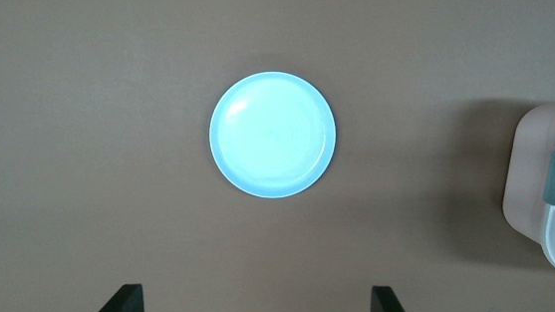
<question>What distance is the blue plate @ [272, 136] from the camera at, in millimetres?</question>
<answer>583 mm</answer>
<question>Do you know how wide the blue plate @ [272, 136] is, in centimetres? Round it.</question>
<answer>19 cm</answer>
